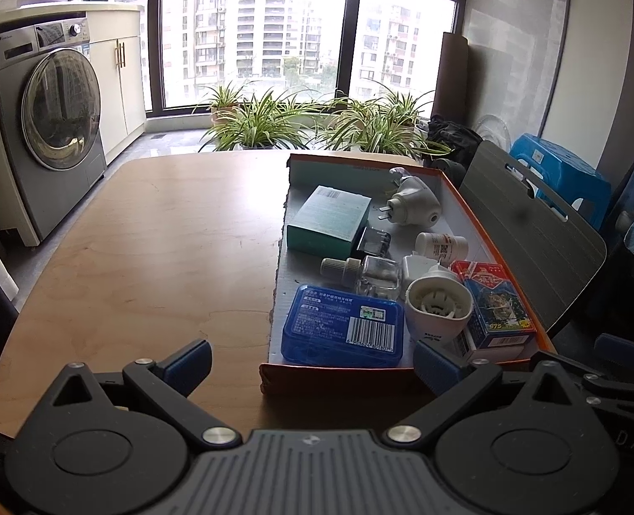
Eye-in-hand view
<question>depth check: the blue stool seen at (562, 173) vs the wooden table seen at (155, 244), which is farther
Use a full sentence.</question>
<answer>Checking the blue stool seen at (562, 173) against the wooden table seen at (155, 244), the farther from the camera turns out to be the blue stool.</answer>
<question>distance from camera to the white pill bottle seen at (441, 244)? Use a full sentence.</question>
<answer>The distance from the camera to the white pill bottle seen at (441, 244) comes out to 12 inches.</answer>
<question>Out of the card pack seen at (495, 306) and the orange-rimmed cardboard box seen at (466, 222), which is closer in? Use a full sentence.</question>
<answer>In the comparison between the card pack seen at (495, 306) and the orange-rimmed cardboard box seen at (466, 222), the closer to the camera is the card pack.</answer>
<question>How far away does the blue flat case seen at (344, 325) sit from the point where this was shot? Use a full sentence.</question>
<answer>From the viewpoint of this photo, the blue flat case seen at (344, 325) is 9 inches away.</answer>
<question>Order the teal carton seen at (329, 219) and the spot at (317, 369) by distance to the camera: which is closest? Use a full sentence.</question>
<answer>Checking the teal carton seen at (329, 219) against the spot at (317, 369), the one with less depth is the spot at (317, 369).</answer>
<question>In this picture, how far from the camera is the spot at (73, 190)? Use a full sentence.</question>
<answer>The distance from the camera to the spot at (73, 190) is 39 inches.</answer>
<question>Depth ordering question: the spot at (52, 215) in front of the spot at (284, 193) relative to the camera? Reply YES or NO.</question>
<answer>NO.</answer>
